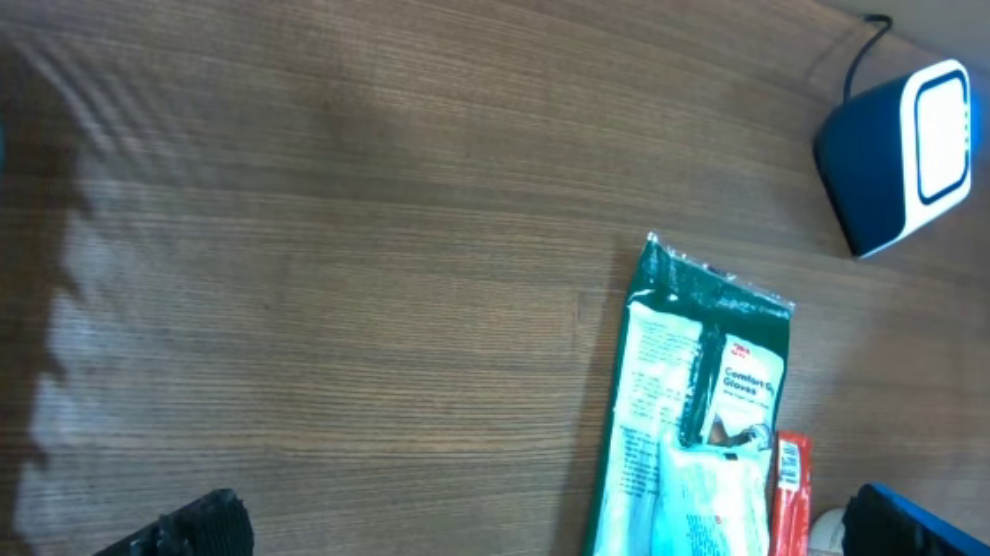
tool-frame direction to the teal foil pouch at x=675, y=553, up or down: down
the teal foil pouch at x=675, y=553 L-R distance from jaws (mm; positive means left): -69
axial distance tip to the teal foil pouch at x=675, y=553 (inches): 6.1
